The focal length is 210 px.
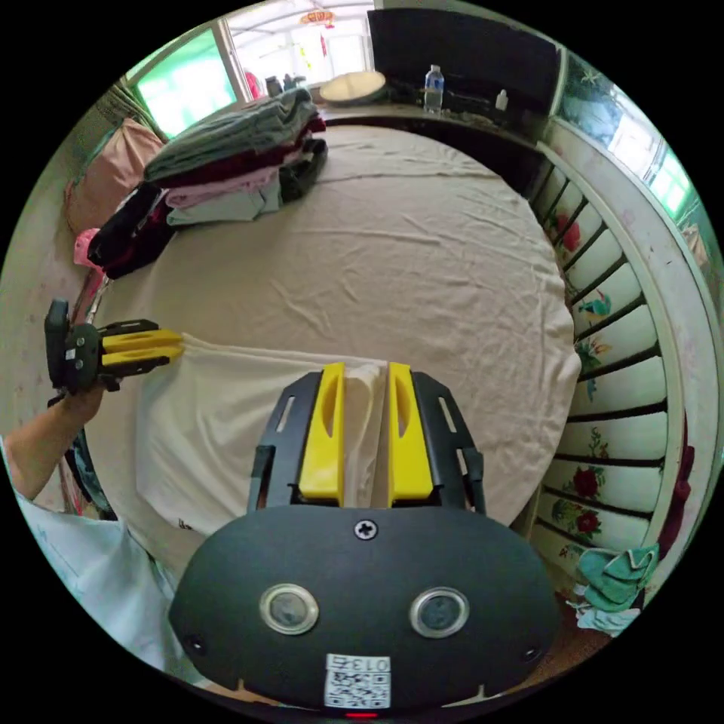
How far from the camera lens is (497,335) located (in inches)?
11.25

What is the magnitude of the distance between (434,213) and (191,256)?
1.902ft

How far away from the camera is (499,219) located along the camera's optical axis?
348 mm

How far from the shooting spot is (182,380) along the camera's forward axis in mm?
297

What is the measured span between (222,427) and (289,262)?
30.2 cm

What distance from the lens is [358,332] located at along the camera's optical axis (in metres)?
0.296

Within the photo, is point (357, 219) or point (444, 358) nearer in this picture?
point (444, 358)

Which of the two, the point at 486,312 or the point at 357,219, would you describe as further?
the point at 357,219

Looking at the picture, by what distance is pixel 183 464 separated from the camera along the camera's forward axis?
26.2cm

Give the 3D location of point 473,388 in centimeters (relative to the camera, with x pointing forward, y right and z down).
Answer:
(27.0, 15.3, 2.7)

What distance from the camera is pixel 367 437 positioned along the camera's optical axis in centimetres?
25.6

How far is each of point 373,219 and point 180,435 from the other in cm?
54.0

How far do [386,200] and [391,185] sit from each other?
0.244ft

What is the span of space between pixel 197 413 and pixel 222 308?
0.191 meters

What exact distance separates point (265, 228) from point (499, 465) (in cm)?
61.9

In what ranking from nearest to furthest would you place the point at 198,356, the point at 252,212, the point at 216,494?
the point at 216,494, the point at 198,356, the point at 252,212

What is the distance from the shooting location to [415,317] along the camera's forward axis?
300 mm

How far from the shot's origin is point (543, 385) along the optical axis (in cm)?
26.1

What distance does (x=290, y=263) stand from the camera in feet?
1.116

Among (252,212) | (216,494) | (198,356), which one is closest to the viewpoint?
(216,494)

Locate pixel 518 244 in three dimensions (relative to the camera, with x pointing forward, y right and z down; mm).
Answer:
(327, 326, -262)

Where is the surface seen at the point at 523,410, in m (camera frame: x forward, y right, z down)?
(0.256, 0.237, 0.061)

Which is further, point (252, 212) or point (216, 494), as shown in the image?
point (252, 212)
